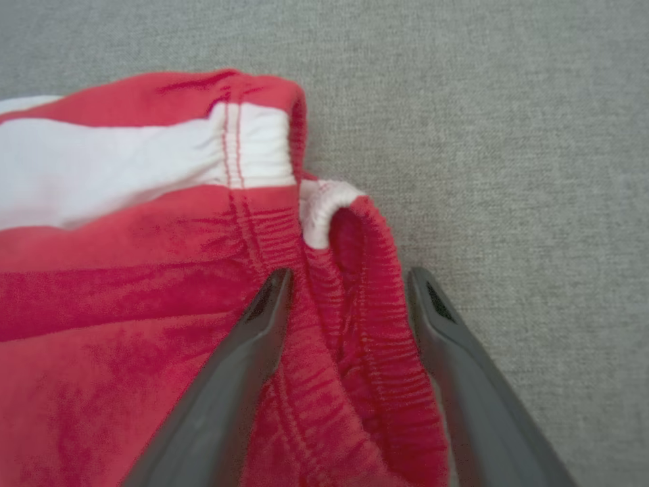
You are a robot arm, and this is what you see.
From pixel (524, 58) to the elastic waistband @ (361, 338) it is 110 mm.
From where the picture was taken, the elastic waistband @ (361, 338) is about 99 mm away.
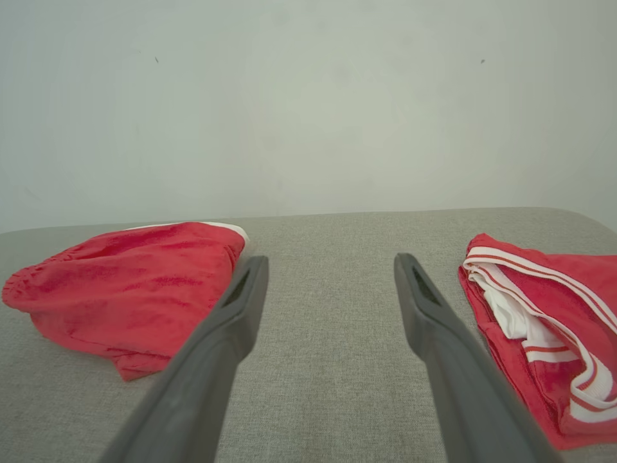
From pixel (526, 420) to pixel (583, 99) it is 703 mm.
From where the picture was taken, pixel (571, 164) is about 563 mm away.
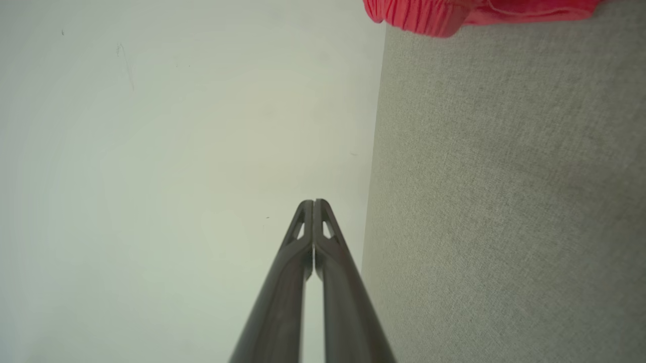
From pixel (449, 223) to pixel (434, 201) it is 30 mm.
From where the picture was taken, pixel (449, 223) is about 227 mm away.
